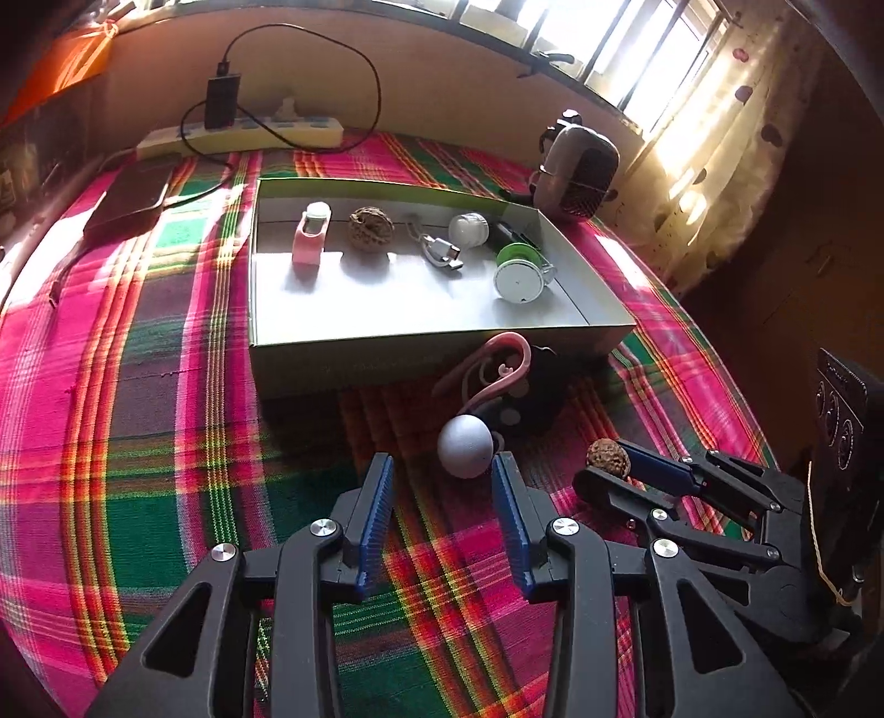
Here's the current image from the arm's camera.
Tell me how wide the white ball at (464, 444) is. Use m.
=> About 0.023 m, judging by the image.
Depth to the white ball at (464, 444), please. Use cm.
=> Its depth is about 13.1 cm.
